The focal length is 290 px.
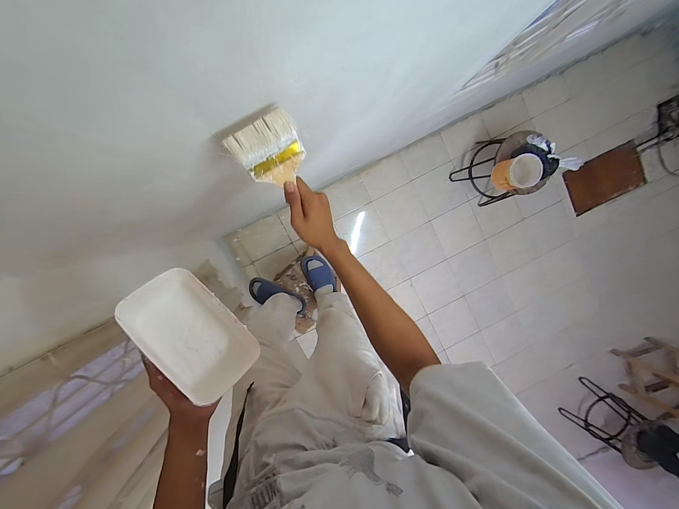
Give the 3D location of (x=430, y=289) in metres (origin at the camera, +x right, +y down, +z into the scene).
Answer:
(0.648, 0.251, 2.046)

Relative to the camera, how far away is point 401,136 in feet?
4.85

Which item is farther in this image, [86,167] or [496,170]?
[496,170]

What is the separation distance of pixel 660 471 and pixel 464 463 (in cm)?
270.2

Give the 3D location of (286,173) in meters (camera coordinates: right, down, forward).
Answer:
(-0.085, -0.130, 0.459)

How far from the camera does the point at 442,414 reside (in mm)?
306

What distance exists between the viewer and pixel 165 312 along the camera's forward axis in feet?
1.43

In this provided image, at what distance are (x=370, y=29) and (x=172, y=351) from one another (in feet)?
3.09

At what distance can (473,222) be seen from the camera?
2.02 meters

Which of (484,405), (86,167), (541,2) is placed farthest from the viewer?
(86,167)

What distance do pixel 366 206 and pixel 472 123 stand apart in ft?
2.83

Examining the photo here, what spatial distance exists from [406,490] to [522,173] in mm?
1579

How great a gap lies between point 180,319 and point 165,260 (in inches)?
31.15

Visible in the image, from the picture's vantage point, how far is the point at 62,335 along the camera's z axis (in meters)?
0.64

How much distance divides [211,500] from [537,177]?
171.0cm

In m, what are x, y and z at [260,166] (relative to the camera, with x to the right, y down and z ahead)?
(-0.121, -0.135, 0.443)

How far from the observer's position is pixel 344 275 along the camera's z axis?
1.630ft

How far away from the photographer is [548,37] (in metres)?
1.05

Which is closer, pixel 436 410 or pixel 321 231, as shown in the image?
pixel 436 410

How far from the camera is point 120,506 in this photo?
0.56 metres

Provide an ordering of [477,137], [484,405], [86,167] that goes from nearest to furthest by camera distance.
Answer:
[484,405]
[86,167]
[477,137]

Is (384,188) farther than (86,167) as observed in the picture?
Yes

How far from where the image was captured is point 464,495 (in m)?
0.22
